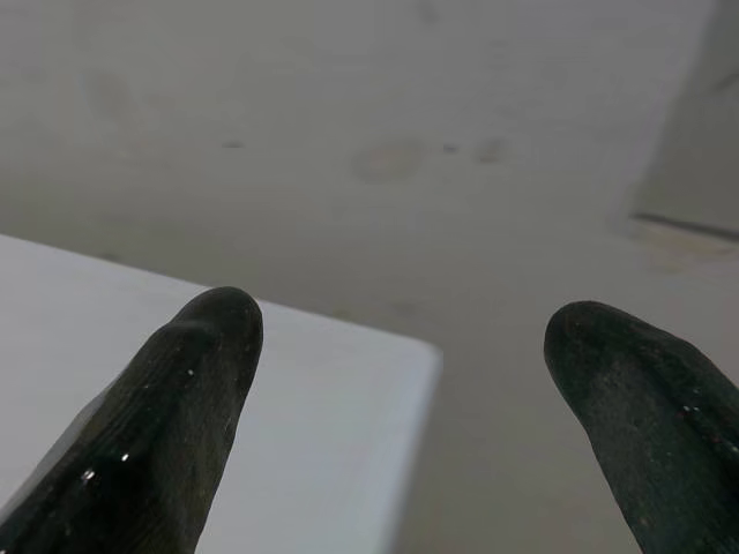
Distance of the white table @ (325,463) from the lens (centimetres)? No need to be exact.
~28cm
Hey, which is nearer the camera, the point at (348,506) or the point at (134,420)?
the point at (134,420)
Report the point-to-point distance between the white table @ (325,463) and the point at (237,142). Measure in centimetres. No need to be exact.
~37cm
